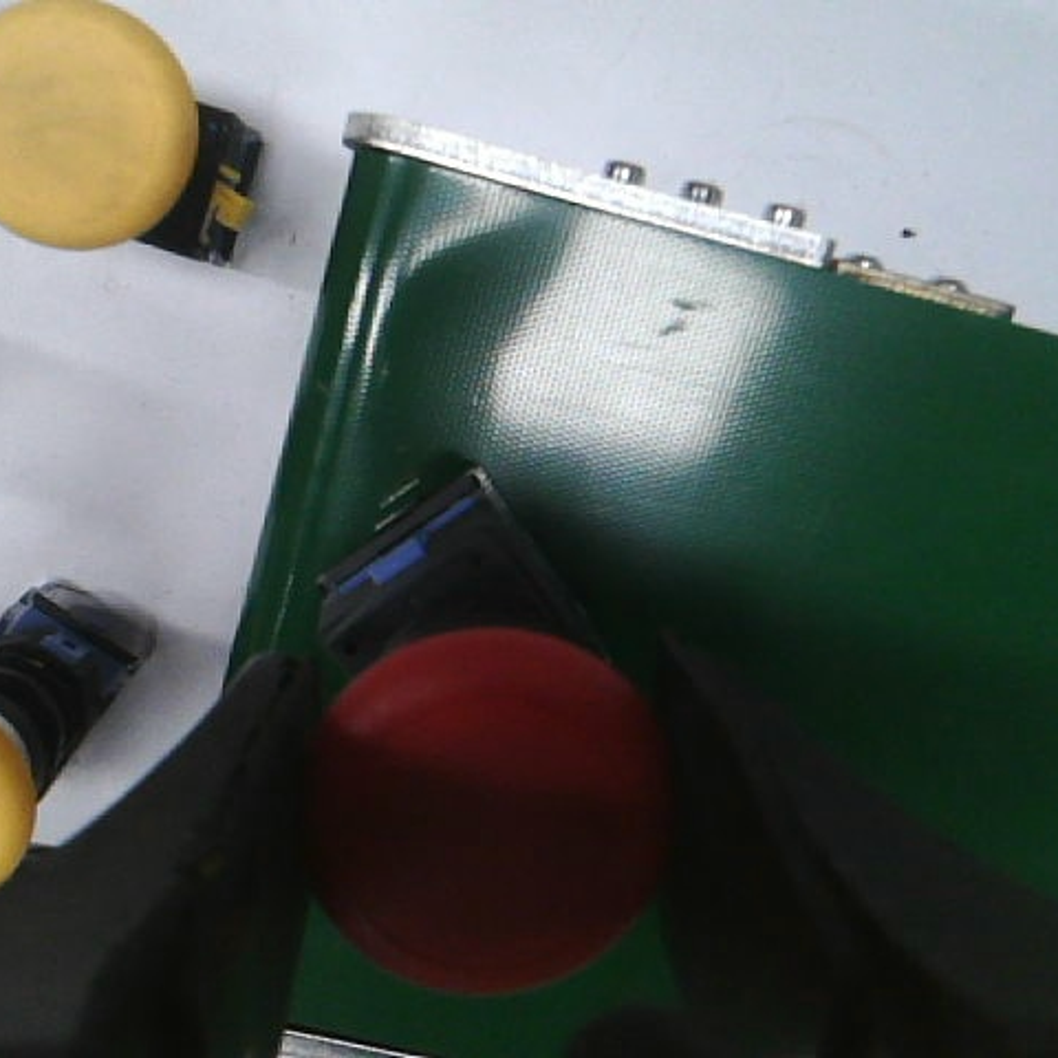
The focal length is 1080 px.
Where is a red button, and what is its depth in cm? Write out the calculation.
Position in the image: (488, 816)
Endpoints: (490, 629), (490, 992)
Span in pixels = 992 − 629 = 363 px
True span ≈ 3.6 cm
Depth = focal length × true span / span in pixels = 1080 × 3.6 / 363 = 10.7 cm
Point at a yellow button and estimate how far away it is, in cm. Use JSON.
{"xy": [67, 100], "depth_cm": 16.7}
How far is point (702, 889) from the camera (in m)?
0.106
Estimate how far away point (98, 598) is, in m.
0.252
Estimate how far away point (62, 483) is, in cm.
24.8
